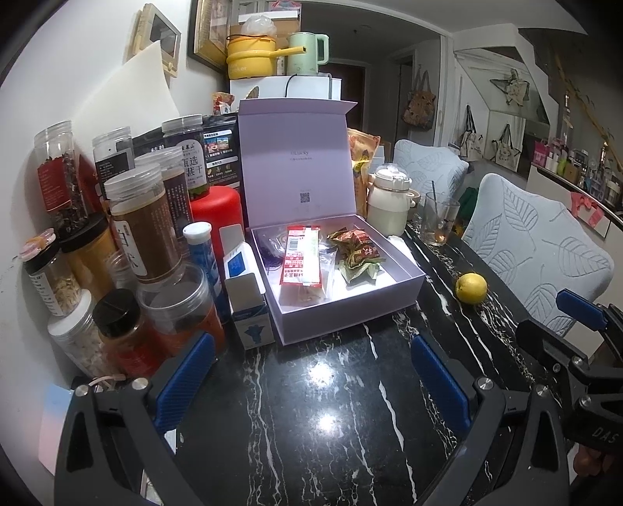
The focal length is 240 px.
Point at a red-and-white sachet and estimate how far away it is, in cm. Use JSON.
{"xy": [301, 259], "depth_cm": 36.3}
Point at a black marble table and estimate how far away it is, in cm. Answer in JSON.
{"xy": [311, 427], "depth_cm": 20.5}
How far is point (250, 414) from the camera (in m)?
0.214
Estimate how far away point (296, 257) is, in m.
0.367
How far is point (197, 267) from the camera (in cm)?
24.5
